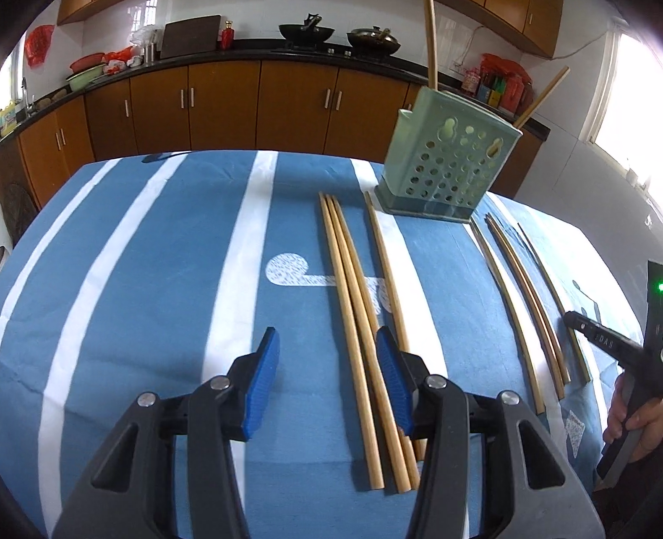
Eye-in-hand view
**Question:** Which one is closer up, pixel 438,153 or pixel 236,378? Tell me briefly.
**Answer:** That would be pixel 236,378.

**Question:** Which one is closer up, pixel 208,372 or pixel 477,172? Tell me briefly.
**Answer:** That would be pixel 208,372.

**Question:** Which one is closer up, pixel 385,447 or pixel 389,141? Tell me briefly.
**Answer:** That would be pixel 385,447.

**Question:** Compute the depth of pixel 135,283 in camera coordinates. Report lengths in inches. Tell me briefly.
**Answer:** Looks like 6.1 inches.

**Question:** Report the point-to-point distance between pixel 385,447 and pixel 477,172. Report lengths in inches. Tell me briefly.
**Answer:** approx 10.8 inches

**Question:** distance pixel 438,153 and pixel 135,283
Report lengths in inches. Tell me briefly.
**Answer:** That's roughly 11.4 inches.

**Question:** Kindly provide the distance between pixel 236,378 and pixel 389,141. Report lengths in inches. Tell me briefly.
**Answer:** roughly 58.1 inches

